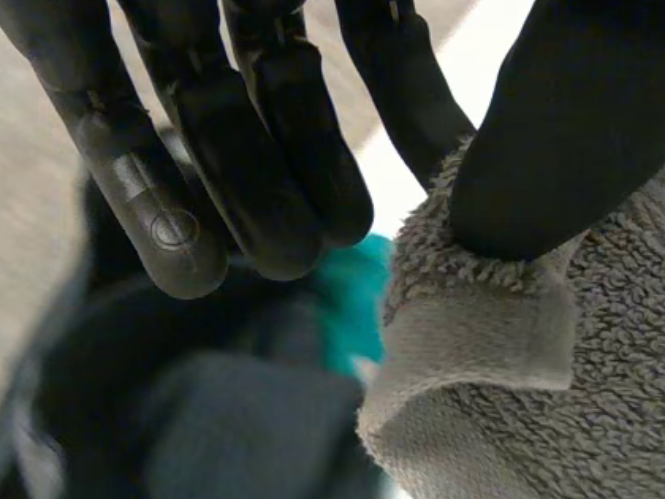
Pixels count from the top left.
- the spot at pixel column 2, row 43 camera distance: 57.5 cm.
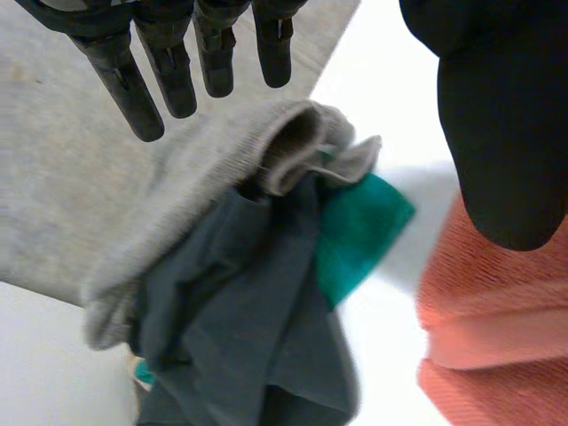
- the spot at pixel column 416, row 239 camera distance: 21.4 cm.
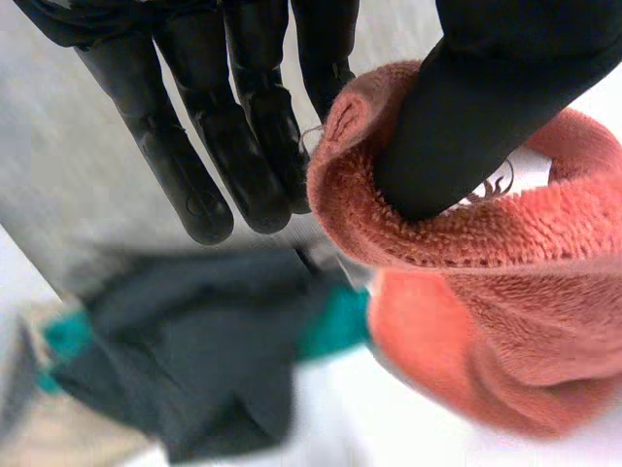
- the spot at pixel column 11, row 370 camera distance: 44.9 cm.
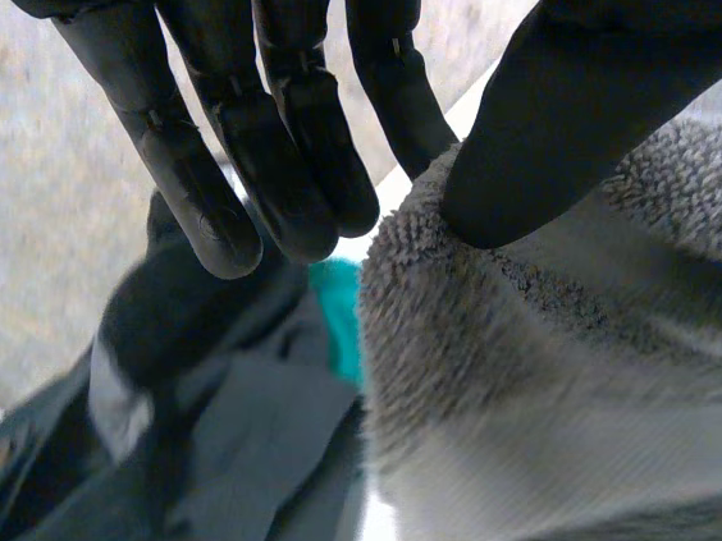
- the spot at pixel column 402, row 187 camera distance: 61.9 cm.
